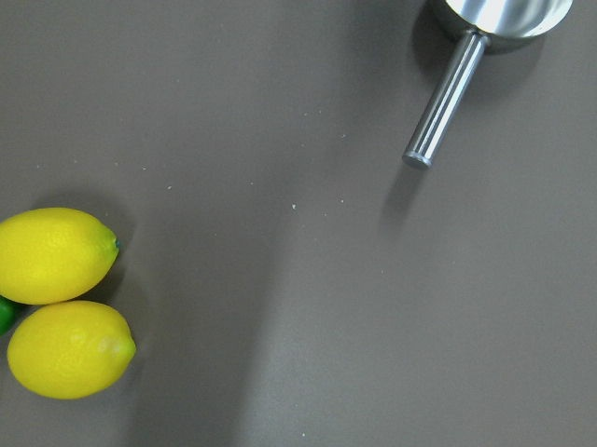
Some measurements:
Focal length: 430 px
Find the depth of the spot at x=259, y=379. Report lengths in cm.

roughly 33.5 cm

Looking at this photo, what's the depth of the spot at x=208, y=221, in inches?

roughly 13.2 in

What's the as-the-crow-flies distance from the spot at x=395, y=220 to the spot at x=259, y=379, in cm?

roughly 16.2 cm

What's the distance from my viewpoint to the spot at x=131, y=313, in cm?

roughly 33.9 cm

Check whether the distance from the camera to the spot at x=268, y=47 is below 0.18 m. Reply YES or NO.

NO

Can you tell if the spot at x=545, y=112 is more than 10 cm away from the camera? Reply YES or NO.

YES

